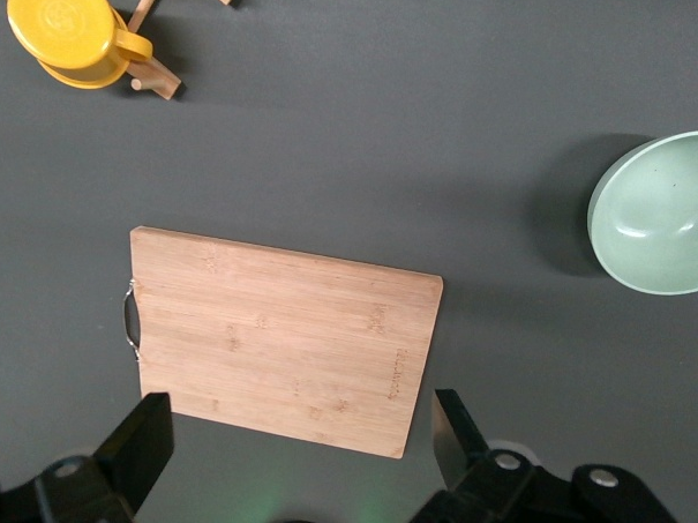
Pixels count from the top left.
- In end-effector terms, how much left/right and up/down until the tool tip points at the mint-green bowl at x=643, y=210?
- 0.285 metres to the right and 0.077 metres up
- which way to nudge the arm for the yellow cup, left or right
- left
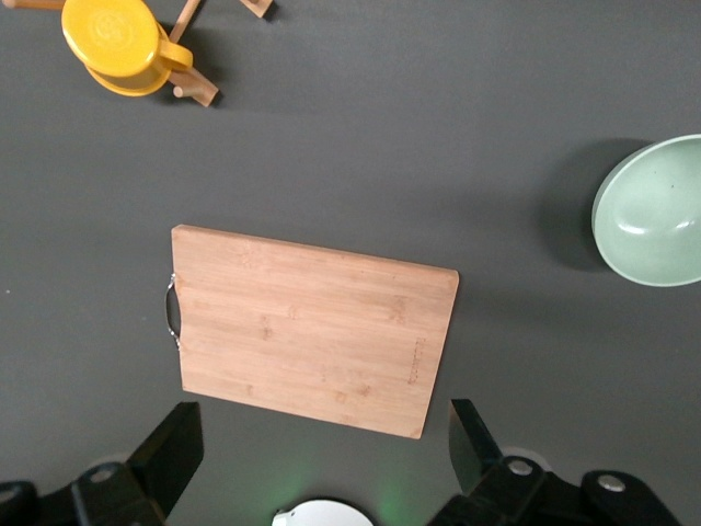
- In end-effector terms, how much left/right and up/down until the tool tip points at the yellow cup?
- 0.176 metres to the left and 0.226 metres up
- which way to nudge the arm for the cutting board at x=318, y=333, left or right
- left
